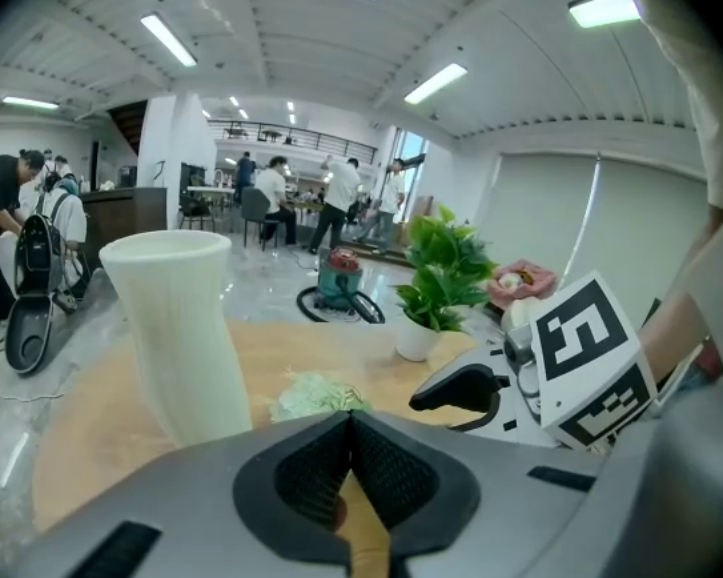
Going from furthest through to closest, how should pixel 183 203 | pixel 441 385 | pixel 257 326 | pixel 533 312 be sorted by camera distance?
pixel 183 203
pixel 533 312
pixel 257 326
pixel 441 385

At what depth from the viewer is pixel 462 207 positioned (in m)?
3.581

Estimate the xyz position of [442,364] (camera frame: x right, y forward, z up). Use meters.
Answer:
(0.196, 0.446, -0.177)

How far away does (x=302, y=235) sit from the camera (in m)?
3.551

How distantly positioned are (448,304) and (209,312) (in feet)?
1.110

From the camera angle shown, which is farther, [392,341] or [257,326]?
[392,341]

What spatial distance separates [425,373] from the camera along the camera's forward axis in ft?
1.321

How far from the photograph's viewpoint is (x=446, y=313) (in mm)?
404

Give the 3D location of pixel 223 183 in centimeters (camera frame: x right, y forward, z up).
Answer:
(-246.1, 303.3, 198.5)

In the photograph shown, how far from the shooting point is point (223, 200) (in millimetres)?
3022

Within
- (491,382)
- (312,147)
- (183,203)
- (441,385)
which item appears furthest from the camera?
(312,147)

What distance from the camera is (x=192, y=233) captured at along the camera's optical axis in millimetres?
119

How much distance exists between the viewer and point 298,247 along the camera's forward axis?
322.5cm

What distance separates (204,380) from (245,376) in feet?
0.730

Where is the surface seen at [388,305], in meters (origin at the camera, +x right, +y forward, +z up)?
(0.264, 1.981, -0.163)

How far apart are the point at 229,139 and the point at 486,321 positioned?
7819 millimetres

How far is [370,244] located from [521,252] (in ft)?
8.730

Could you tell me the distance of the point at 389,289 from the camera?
2.409 metres

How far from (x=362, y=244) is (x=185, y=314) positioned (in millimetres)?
3995

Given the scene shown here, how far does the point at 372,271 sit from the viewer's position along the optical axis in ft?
9.725

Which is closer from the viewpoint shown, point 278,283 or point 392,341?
point 392,341

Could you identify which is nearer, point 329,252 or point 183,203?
point 329,252

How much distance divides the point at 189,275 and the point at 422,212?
16.237 ft
